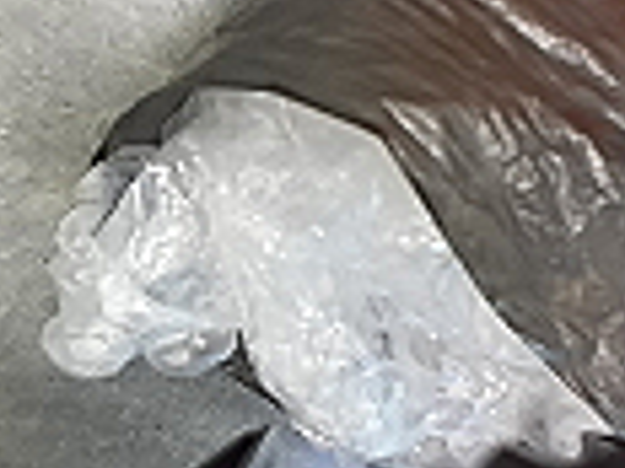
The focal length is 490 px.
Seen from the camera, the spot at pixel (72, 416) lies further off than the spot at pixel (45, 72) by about 4.9 cm.
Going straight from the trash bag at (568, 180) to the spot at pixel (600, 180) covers 1.0 cm.
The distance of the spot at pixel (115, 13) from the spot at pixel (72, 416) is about 25.5 cm.
